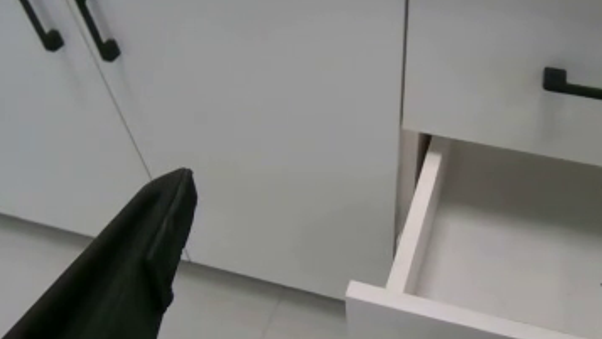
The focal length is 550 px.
Checking pixel [316, 78] against pixel [267, 297], the one with less depth is pixel [316, 78].
Checking pixel [248, 306] against the open white drawer near [538, 270], the one with less depth is the open white drawer near [538, 270].
Checking pixel [408, 113] against pixel [236, 322], the one with less depth is pixel [408, 113].
Checking pixel [360, 54] against pixel [542, 233], the one with less depth is pixel [360, 54].
The vector from the open white drawer near [538, 270] to pixel [236, 322] has a length of 0.586 m.
The vector from pixel [542, 233] to pixel [408, 113] has a length of 0.274 m.
The vector from pixel [360, 54] to pixel [316, 78] has a length of 0.064 m.
